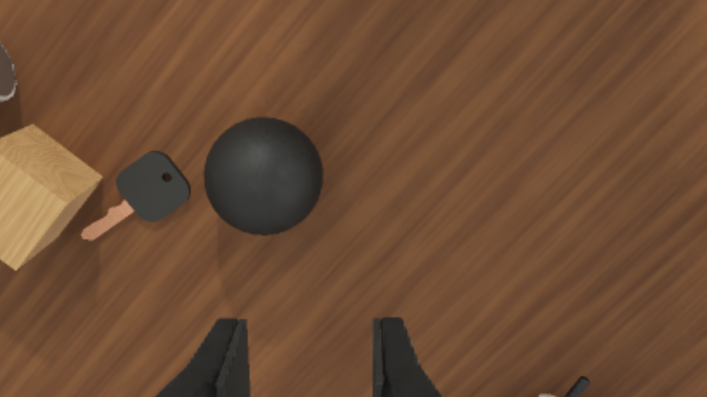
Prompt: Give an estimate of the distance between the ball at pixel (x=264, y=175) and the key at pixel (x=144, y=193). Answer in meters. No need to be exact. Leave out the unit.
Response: 0.07

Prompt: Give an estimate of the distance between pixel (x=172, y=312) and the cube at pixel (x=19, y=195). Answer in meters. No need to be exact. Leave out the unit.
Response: 0.08

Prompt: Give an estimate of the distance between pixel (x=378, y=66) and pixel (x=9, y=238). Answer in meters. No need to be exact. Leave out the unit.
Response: 0.15

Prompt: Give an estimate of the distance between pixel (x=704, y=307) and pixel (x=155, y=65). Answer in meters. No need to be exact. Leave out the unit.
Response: 0.24

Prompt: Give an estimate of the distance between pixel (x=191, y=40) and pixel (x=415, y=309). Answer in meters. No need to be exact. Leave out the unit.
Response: 0.14

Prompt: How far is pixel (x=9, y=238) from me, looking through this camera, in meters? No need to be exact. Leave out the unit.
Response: 0.25

